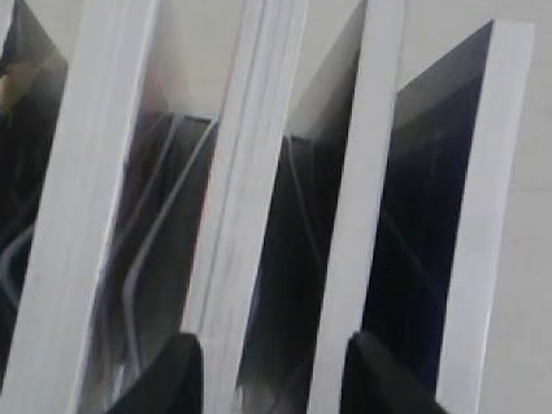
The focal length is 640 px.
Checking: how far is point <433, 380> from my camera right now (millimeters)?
163 mm.
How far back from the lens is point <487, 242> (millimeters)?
165 mm.
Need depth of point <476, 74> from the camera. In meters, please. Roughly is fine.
0.18 m.
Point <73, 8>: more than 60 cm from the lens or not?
No.
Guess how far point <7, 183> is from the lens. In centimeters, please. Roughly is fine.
18 cm.
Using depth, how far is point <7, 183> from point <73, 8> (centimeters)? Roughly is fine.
23 cm.
